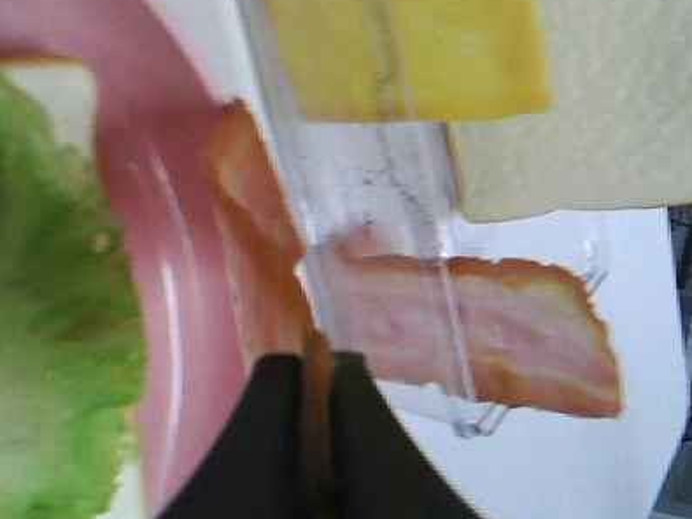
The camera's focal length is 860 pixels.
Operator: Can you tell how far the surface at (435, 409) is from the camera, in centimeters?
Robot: 26.9
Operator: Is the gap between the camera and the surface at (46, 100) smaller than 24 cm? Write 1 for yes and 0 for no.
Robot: 1
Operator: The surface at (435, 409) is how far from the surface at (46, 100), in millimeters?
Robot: 157
